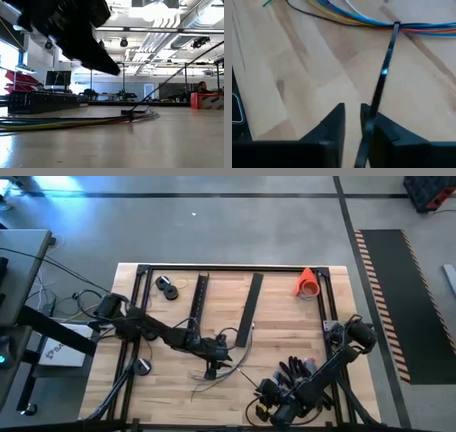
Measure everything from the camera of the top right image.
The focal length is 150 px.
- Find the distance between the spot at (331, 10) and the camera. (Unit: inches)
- 9.1 in
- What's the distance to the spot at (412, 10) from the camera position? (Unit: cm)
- 20.5 cm
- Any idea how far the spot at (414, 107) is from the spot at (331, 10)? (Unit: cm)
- 18.0 cm
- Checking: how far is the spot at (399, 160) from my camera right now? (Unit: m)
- 0.052 m
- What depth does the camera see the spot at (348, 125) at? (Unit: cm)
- 16.6 cm
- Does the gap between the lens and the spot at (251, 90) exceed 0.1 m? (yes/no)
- yes
